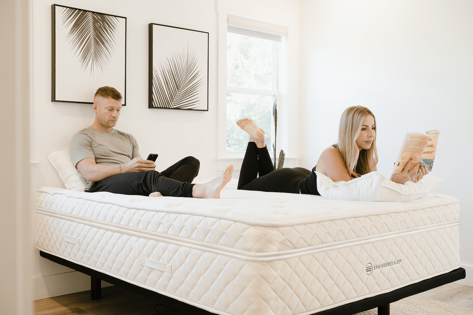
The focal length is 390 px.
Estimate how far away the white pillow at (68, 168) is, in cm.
269.5
